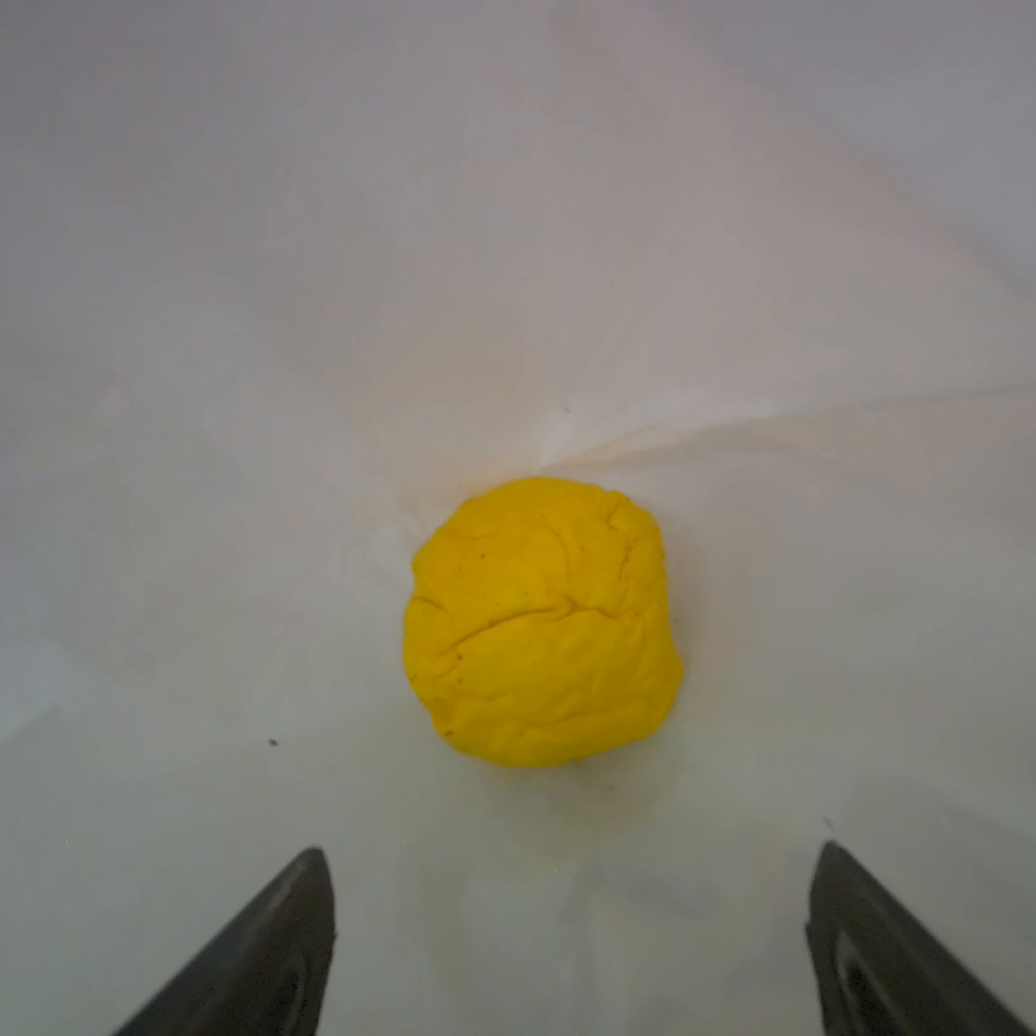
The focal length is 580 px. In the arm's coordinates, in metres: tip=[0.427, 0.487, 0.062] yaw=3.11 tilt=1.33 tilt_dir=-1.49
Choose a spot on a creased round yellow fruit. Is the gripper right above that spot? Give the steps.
Creased round yellow fruit: at (541, 624)
Going straight down, the gripper lands at: (651, 965)
Error right in the image ~ -0.008 m
Error up in the image ~ 0.059 m
Image right, in the arm's axes = (cos(yaw), sin(yaw)) = (cos(3.11), sin(3.11)) = (-1.000, 0.032)
Image up, in the arm's axes = (-sin(yaw), cos(yaw)) = (-0.032, -1.000)
Move = error right * image right + error up * image up = -0.008 * (-1.000, 0.032) + 0.059 * (-0.032, -1.000) = (0.006, -0.059) m
Target = tip + move = (0.427, 0.487) + (0.006, -0.059) = (0.433, 0.428) m
Distance to move = sqrt(0.006**2 + (-0.059)**2) = 0.059 m
Lined up (within 0.02 m)? 0.059 >= 0.02, so no
